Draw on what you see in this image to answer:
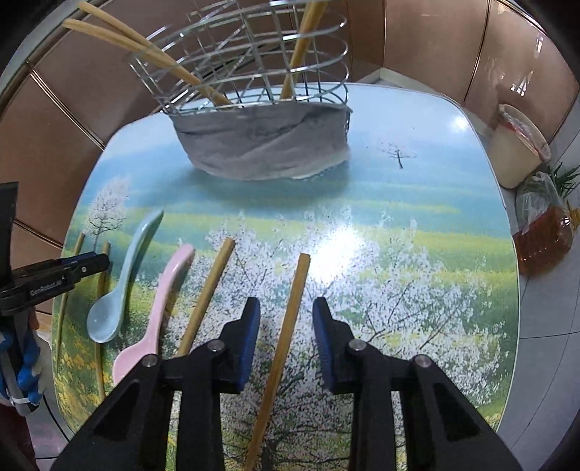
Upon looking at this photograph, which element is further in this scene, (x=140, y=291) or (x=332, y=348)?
(x=140, y=291)

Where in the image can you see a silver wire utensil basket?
[254,54]

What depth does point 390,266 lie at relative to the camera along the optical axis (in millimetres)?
146

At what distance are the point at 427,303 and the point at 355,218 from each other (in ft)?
0.27

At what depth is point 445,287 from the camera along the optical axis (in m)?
0.13

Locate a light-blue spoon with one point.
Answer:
[120,286]

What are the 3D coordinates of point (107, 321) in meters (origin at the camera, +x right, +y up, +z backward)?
(-0.169, -0.073, -0.150)

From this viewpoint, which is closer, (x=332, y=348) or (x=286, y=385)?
(x=332, y=348)

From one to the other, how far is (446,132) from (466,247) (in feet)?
0.45

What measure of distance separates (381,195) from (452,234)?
0.226ft

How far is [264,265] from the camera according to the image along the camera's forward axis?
0.535ft

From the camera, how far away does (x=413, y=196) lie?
0.525 ft

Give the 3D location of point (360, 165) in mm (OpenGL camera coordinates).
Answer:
(64, 69, -178)

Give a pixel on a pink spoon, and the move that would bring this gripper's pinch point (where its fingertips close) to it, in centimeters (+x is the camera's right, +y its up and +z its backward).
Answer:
(156,315), offset (-10.7, -2.1, -2.2)

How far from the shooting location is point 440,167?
0.16m

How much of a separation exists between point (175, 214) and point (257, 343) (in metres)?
0.14

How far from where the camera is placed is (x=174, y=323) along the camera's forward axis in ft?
0.52

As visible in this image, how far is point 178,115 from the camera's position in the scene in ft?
0.42

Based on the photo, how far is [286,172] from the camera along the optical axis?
16.1 cm

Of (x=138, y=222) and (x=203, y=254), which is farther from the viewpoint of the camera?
(x=138, y=222)
